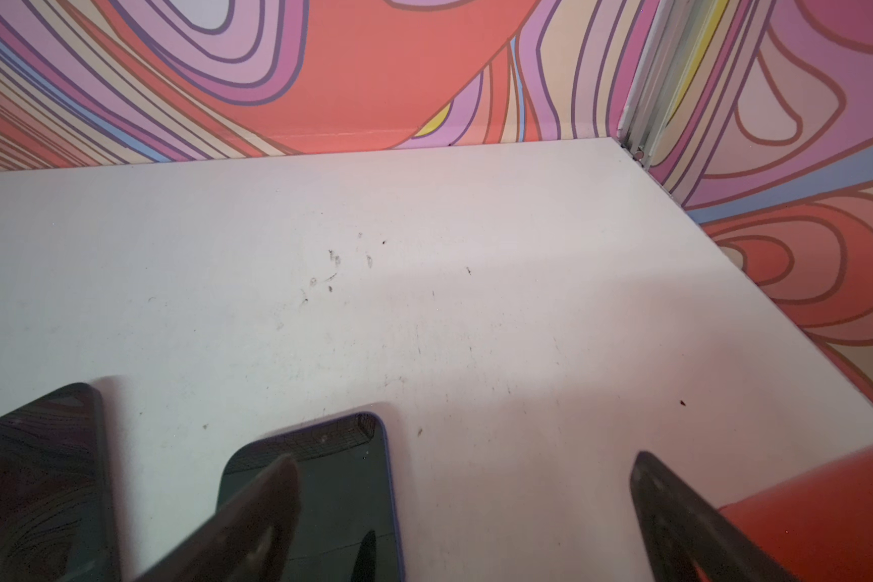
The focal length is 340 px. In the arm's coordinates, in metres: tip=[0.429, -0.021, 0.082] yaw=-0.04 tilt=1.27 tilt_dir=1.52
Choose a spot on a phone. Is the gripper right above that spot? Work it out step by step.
Phone: at (75, 492)
Where the gripper would land: (462, 536)
Error right in the picture ≈ -0.169 m
Error up in the picture ≈ 0.010 m
Picture right, in the arm's axes = (cos(yaw), sin(yaw)) = (cos(-0.04), sin(-0.04)) = (0.999, -0.040)
Picture up, in the arm's axes = (-sin(yaw), cos(yaw)) = (0.040, 0.999)
Move = error right × picture right + error up × picture up = -0.169 × (0.999, -0.040) + 0.010 × (0.040, 0.999) = (-0.168, 0.017) m
Target = tip + move = (0.429, -0.021) + (-0.168, 0.017) = (0.261, -0.004) m
Distance to move = √((-0.168)² + 0.017²) = 0.169 m
Lined up (within 0.02 m)? 0.169 ≥ 0.02, so no
